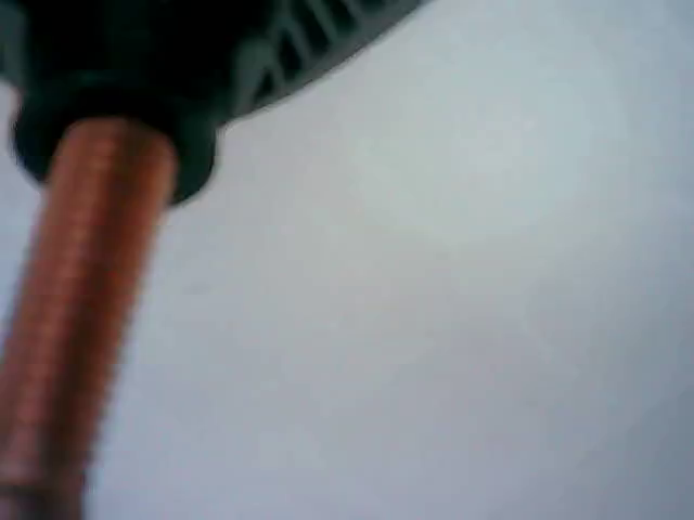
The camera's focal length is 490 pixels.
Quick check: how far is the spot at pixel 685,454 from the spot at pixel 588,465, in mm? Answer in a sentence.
I'd say 43 mm.
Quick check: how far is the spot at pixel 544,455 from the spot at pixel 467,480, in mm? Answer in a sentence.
I'd say 35 mm.
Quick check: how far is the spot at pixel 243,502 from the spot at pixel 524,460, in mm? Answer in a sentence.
I'd say 118 mm.
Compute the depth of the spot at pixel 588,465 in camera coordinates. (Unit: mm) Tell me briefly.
Roughly 207 mm.
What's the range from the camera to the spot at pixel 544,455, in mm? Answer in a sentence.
That's 210 mm.
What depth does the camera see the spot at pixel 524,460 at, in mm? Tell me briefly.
Roughly 209 mm.
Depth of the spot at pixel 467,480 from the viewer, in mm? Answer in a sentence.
I'd estimate 205 mm.
